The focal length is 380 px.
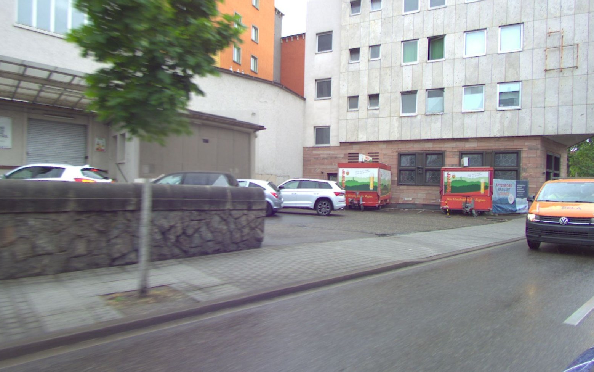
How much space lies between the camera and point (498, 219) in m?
19.4

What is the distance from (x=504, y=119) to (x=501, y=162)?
2.51 metres

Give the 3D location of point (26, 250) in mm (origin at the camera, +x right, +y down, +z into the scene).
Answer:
(-3959, 911, 5234)

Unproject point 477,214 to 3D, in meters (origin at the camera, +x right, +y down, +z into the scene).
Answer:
(9.35, 1.46, 20.53)

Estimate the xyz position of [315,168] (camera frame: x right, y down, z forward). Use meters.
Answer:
(1.35, -1.26, 28.77)

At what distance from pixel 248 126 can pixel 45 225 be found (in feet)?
48.5

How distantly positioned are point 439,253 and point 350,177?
45.8 ft

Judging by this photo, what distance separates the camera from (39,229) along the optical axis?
5.34 m

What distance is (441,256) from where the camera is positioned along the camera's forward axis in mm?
8985

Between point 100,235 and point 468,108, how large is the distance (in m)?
23.8

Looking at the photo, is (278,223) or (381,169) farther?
(381,169)

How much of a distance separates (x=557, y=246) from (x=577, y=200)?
125 cm

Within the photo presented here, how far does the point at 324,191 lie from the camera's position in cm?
1754

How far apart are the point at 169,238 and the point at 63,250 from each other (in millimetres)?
1779

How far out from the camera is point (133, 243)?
6347 mm

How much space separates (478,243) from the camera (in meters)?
11.0

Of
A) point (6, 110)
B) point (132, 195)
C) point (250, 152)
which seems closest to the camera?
point (132, 195)

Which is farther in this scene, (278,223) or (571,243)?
(278,223)

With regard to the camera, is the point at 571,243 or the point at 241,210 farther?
the point at 571,243

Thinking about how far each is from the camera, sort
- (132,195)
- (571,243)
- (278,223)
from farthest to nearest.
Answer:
(278,223) > (571,243) > (132,195)

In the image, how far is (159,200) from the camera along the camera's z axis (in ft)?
21.8

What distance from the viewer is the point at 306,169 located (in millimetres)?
29087

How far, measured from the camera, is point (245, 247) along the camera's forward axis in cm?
805
